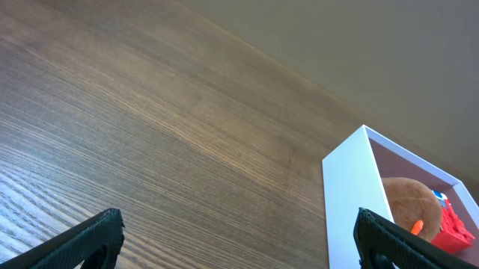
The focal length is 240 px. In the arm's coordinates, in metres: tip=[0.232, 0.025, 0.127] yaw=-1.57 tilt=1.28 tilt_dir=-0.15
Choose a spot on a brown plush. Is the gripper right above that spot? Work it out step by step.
Brown plush: pixel (415, 205)
Spot straight below the gripper: below the image
Error right in the image: about 0.276 m
Error up in the image: about 0.106 m
Image right, in the arm's axes = (cos(yaw), sin(yaw)) = (cos(-1.57), sin(-1.57)) = (0.001, -1.000)
Image up, in the arm's axes = (-sin(yaw), cos(yaw)) = (1.000, 0.001)
Move = error right * image right + error up * image up = 0.276 * (0.001, -1.000) + 0.106 * (1.000, 0.001) = (0.106, -0.276) m
New position = tip + move = (0.232, 0.025) + (0.106, -0.276) = (0.338, -0.251) m
Length of the move = sqrt(0.106^2 + (-0.276)^2) = 0.296 m
Lined up (within 0.02 m)? 0.296 >= 0.02, so no
